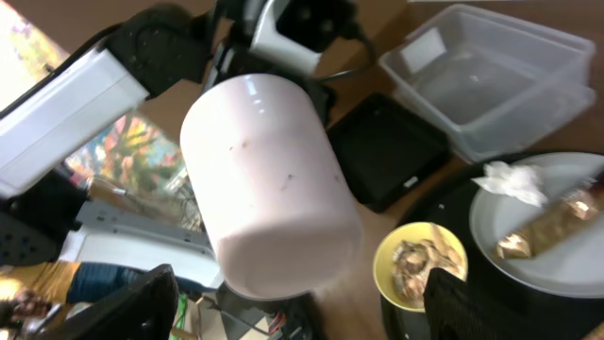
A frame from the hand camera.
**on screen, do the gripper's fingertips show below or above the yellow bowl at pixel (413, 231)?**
below

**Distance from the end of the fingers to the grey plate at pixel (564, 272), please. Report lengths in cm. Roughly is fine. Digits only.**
39

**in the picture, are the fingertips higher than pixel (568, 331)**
yes

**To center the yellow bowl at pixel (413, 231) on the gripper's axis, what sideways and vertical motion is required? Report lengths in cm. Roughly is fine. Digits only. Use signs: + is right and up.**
(16, -19)

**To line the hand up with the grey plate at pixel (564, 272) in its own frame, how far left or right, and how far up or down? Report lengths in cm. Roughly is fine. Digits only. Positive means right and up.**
(29, -17)

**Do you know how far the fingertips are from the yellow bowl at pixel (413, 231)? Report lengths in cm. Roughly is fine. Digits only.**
39

